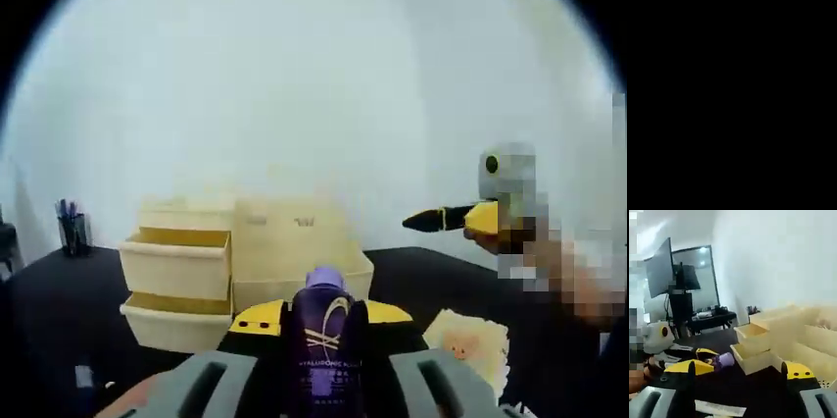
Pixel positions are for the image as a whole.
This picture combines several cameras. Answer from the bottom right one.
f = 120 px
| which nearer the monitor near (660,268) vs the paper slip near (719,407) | the paper slip |
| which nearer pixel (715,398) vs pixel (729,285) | pixel (715,398) |
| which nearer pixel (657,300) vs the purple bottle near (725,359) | the purple bottle near (725,359) |
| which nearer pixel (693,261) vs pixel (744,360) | pixel (744,360) |
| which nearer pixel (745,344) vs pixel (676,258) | pixel (745,344) |
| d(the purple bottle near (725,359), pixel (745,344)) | 5.3 inches |
